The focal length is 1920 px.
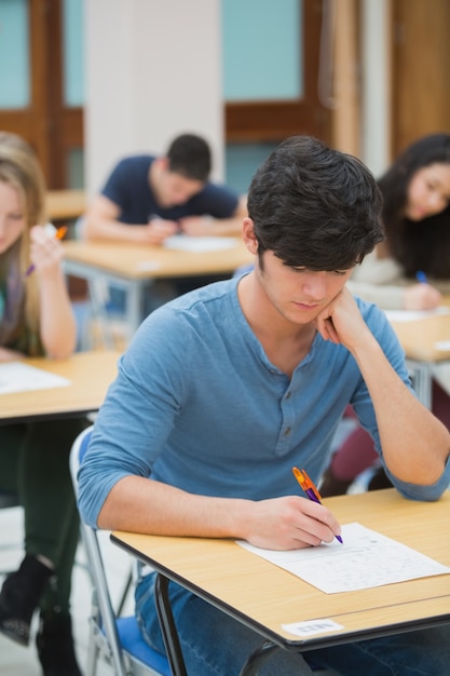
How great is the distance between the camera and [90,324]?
863cm

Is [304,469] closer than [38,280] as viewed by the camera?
Yes

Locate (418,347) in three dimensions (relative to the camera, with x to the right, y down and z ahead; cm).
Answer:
(51, 2, 506)

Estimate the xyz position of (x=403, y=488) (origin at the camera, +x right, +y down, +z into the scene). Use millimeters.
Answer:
(295, 250, 3177)

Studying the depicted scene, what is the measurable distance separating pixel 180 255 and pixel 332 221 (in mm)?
4955

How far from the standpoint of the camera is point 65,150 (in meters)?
12.1

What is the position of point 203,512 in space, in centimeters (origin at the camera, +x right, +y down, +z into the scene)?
(-3, 25, 279)

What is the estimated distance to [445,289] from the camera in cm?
630

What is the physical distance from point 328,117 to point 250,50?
822 mm

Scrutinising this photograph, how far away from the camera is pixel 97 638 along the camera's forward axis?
3319 millimetres

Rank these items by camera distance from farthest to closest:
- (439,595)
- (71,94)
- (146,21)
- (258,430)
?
(71,94) → (146,21) → (258,430) → (439,595)

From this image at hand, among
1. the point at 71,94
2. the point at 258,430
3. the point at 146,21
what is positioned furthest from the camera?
the point at 71,94

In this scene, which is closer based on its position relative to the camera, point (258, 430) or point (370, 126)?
point (258, 430)

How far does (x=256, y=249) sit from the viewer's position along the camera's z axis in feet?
9.69

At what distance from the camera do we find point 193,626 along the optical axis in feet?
9.29

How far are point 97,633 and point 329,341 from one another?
25.4 inches

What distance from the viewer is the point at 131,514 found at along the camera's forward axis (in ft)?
9.25

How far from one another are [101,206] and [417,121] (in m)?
4.38

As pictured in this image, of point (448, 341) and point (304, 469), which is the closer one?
point (304, 469)

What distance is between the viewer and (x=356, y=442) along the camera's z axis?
17.2 feet

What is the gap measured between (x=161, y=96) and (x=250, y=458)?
7.24m

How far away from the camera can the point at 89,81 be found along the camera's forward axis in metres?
10.5

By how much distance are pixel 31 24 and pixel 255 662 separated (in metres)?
9.59
